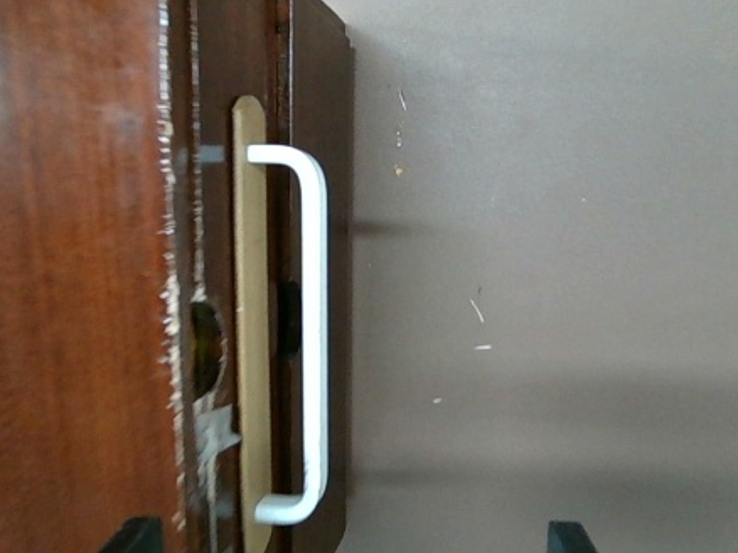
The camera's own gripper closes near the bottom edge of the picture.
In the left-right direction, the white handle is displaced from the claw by 4 centimeters to the left.
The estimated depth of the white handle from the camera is 28 centimeters.
